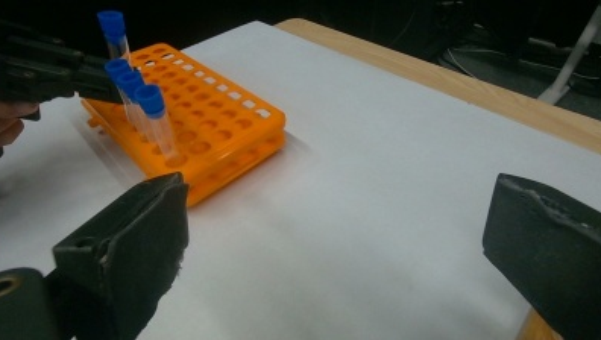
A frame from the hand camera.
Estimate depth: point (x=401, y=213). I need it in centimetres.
28.0 cm
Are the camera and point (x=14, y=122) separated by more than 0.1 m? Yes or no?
Yes
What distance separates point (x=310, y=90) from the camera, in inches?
16.6 in
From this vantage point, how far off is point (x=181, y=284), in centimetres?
24.1 cm
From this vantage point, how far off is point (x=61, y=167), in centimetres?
33.6 cm
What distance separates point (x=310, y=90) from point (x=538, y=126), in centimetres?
27.4 cm
